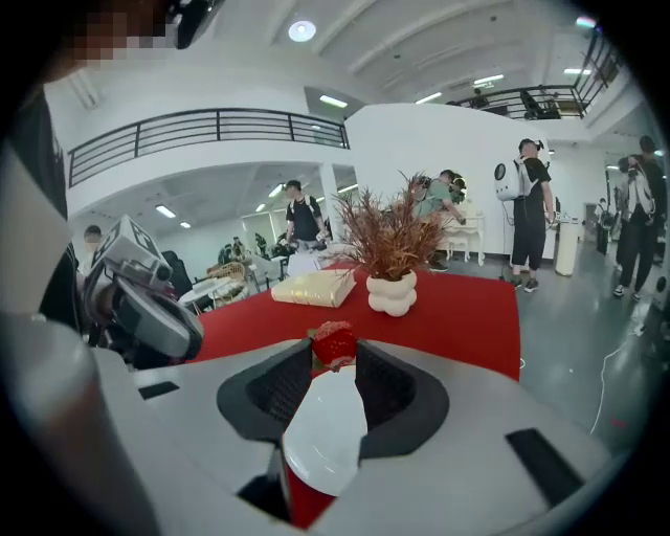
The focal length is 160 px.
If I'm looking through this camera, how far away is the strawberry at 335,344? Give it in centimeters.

10.6 centimeters.

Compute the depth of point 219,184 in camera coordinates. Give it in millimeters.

2894 millimeters.

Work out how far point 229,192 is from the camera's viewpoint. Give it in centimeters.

342.5 centimeters.

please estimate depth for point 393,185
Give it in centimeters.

296.7 centimeters.

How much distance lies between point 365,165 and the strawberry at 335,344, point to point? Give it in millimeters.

4025 millimeters.

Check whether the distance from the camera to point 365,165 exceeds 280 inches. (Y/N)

N.

